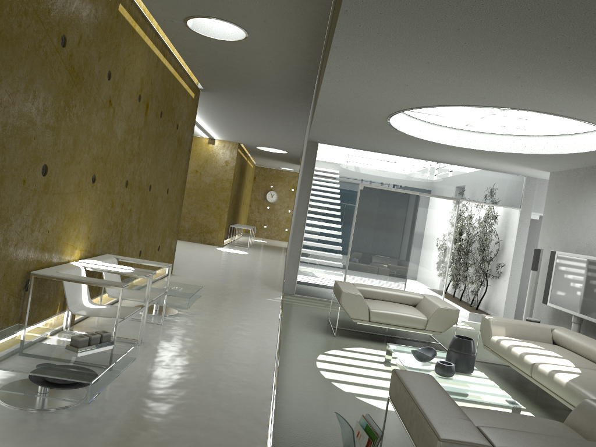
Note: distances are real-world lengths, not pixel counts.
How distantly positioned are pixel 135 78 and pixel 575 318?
240 inches

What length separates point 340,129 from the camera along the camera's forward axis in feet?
24.2

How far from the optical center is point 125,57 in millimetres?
5299

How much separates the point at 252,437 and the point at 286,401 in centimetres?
74

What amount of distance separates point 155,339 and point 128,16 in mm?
3239

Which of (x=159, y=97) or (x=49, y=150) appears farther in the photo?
(x=159, y=97)

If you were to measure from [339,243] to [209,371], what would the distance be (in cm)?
501

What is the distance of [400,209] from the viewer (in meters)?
9.02

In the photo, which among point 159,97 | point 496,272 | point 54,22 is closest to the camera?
point 54,22

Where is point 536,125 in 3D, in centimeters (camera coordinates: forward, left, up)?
(643, -298, 122)

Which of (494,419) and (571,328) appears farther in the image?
(571,328)

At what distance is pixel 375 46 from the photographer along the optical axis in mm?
3705

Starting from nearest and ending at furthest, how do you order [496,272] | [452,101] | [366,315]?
[452,101]
[366,315]
[496,272]

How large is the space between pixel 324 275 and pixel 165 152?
3.47m

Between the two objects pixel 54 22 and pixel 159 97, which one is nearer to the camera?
pixel 54 22

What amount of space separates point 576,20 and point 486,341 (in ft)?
13.2

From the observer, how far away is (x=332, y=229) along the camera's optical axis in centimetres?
905

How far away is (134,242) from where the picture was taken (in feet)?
21.8

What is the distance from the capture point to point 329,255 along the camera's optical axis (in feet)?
29.7

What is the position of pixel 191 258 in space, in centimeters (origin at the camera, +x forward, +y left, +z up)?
(1192, 247, -81)

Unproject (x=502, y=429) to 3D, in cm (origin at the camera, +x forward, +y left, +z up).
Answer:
(241, -95, -96)

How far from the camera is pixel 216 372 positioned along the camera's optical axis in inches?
171

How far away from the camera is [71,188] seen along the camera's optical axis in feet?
14.8
